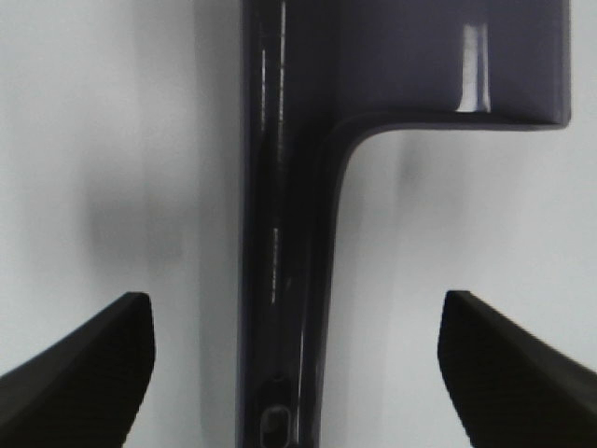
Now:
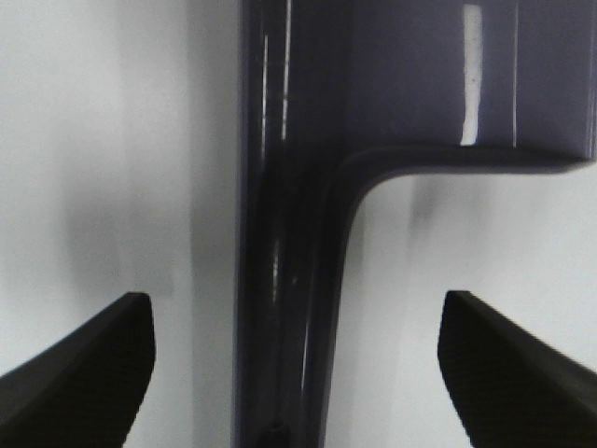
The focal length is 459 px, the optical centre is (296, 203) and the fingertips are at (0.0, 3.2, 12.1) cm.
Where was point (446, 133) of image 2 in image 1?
[428, 99]
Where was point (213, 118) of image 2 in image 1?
[216, 95]
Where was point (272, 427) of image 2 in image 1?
[274, 377]
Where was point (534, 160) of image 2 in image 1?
[512, 123]
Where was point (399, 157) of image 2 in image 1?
[385, 116]
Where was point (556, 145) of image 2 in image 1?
[528, 110]
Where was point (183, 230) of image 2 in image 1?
[191, 211]
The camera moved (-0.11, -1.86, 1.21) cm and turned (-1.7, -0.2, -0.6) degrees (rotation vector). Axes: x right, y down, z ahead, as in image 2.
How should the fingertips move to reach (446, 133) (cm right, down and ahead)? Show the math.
Same point in image 1: (428, 99)
Lens distortion: small
Without the rotation = (428, 99) rotated by (1.7, 0.2, 0.6) degrees = (432, 86)
Parallax in y = 86 - 133 = -47 px
Pixels from centre = 86 - 203 = -117 px
Depth = (focal length * move down - pixels from centre * move ahead) / parallax = (459 * (-1.86) - (-117) * 1.21) / (-47) = (-853.74 - (-141.57)) / (-47) = -712.17 / (-47) = 15.2 cm
Right of the camera = (x - centre x) * depth / focal length = (446 - 296) * 15.2 / 459 = 5.0 cm
Down from the camera = (y - centre y) * depth / focal length = (133 - 203) * 15.2 / 459 = -2.3 cm
From the fingertips = (right, down, depth) - fingertips = (5.0, -2.3, 15.2) - (0.0, 3.2, 12.1) = (5.0, -5.5, 3.1) cm
Would closing now pinch that exact spot? no
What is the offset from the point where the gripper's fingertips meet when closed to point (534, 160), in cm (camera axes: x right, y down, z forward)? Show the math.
Same point in image 1: (512, 123)
Lens distortion: small
Without the rotation = (512, 123) rotated by (1.7, 0.2, 0.6) degrees = (516, 111)
Parallax in y = 111 - 160 = -49 px
Pixels from centre = 111 - 203 = -92 px
Depth = (focal length * move down - pixels from centre * move ahead) / parallax = (459 * (-1.86) - (-92) * 1.21) / (-49) = (-853.74 - (-111.32)) / (-49) = -742.42 / (-49) = 15.2 cm
Right of the camera = (x - centre x) * depth / focal length = (534 - 296) * 15.2 / 459 = 7.9 cm
Down from the camera = (y - centre y) * depth / focal length = (160 - 203) * 15.2 / 459 = -1.4 cm
From the fingertips = (right, down, depth) - fingertips = (7.9, -1.4, 15.2) - (0.0, 3.2, 12.1) = (7.9, -4.6, 3.1) cm
Would closing now pinch that exact spot? no
